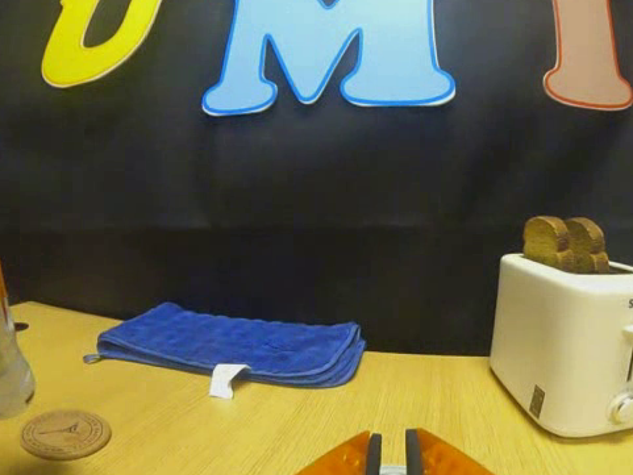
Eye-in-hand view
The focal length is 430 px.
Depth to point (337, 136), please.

Around 53.2 centimetres

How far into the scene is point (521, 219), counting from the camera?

Around 49.8 centimetres

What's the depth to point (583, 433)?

Around 25.8 centimetres

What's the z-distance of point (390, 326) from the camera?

Around 55.8 centimetres

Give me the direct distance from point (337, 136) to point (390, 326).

Around 30.0 centimetres

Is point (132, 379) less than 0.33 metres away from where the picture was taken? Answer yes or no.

No

